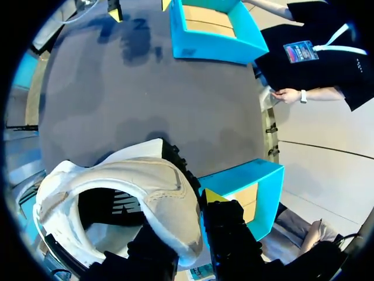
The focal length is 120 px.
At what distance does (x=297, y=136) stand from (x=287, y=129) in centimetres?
17.7

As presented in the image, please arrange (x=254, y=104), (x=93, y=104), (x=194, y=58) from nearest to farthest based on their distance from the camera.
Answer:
1. (x=93, y=104)
2. (x=194, y=58)
3. (x=254, y=104)

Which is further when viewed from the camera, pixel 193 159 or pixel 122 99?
pixel 193 159

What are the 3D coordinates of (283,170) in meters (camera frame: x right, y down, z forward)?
(0.309, 0.094, 0.347)

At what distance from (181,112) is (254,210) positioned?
1.903 feet

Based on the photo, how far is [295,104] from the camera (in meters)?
1.006

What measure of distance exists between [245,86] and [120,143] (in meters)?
0.484

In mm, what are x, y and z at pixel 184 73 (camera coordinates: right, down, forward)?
(-33, -222, 347)

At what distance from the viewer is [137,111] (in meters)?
0.319

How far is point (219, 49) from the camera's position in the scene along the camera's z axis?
29.2 centimetres

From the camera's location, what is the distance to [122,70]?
285mm

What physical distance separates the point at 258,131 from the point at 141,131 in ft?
1.441

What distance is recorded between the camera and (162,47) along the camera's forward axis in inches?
12.19

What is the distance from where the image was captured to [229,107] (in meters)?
0.407

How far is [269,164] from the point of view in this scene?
0.384 meters

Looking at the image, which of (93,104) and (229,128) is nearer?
(93,104)

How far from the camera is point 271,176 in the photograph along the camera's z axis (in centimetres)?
40.6
